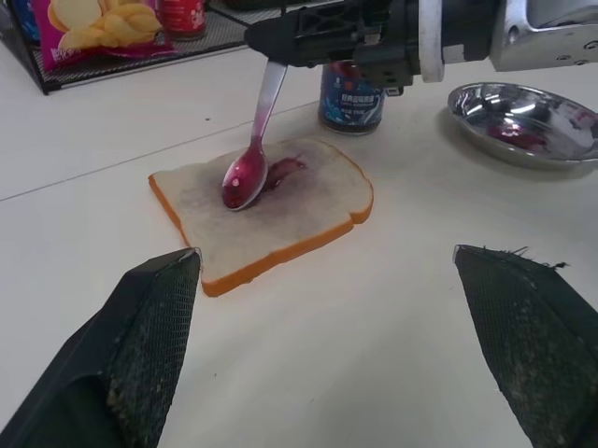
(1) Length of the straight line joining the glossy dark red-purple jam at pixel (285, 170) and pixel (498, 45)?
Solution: 142 mm
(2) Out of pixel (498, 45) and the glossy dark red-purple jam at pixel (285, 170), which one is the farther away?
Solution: The glossy dark red-purple jam at pixel (285, 170)
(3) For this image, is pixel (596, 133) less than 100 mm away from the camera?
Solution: No
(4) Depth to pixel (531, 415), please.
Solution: 70 mm
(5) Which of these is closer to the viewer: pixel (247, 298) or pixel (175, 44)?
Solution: Pixel (247, 298)
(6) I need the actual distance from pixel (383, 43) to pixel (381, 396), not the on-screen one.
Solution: 175 mm
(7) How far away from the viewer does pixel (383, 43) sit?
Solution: 195 mm
